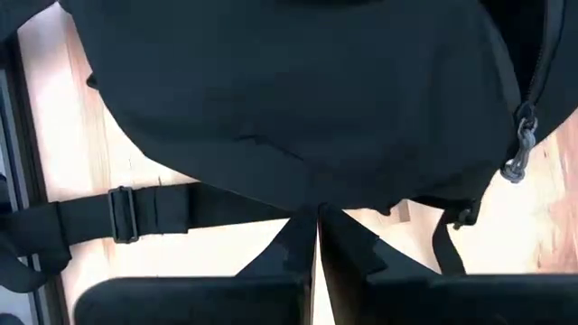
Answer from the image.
Question: Tell me: pixel 460,41 or pixel 52,165, which is nearer the camera?
Answer: pixel 460,41

Question: How far away does pixel 560,232 sit from the point where this was shot?
Answer: 254 millimeters

Question: Estimate how far pixel 536,154 lies from pixel 460,41 in the physical scene.
Answer: 120 millimeters

Question: What's the range from the camera to pixel 35,17?
Answer: 297 millimeters

Question: How far does the camera sit from pixel 536,154?
Answer: 254 millimeters

Question: Say whether pixel 243,189 is located less than 600 millimeters from the camera that shot this.
Answer: yes

Question: how far is it pixel 558,23 to pixel 35,17
Answer: 479 millimeters

Question: What's the camera depth reading for pixel 558,23?
Answer: 230 millimeters

